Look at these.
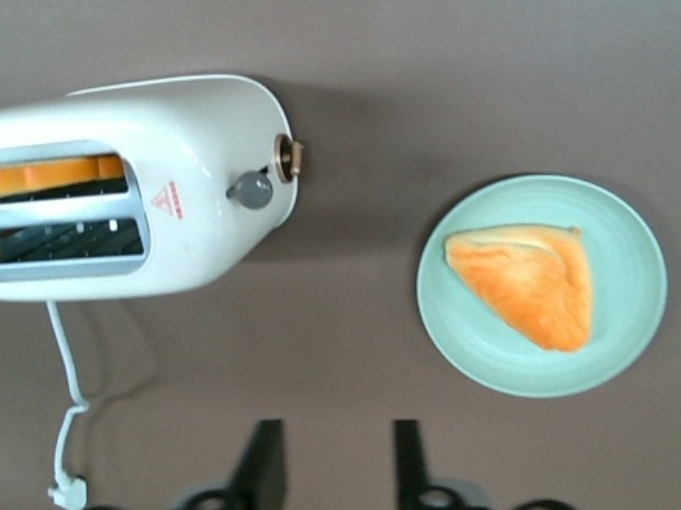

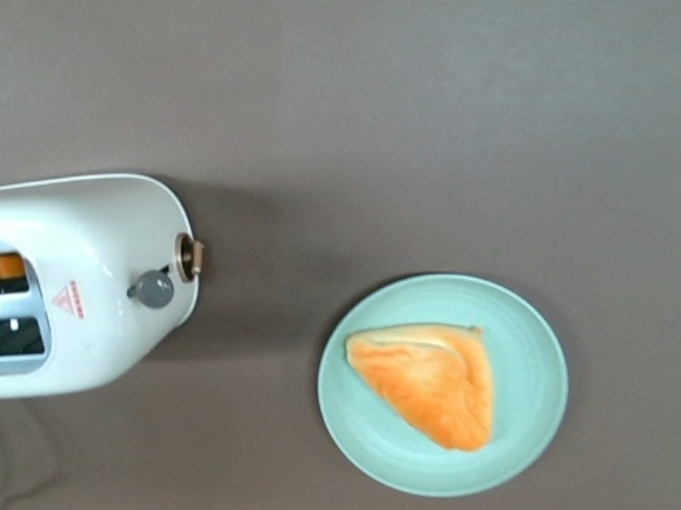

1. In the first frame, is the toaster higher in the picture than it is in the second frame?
Yes
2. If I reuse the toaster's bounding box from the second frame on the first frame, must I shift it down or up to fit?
Up
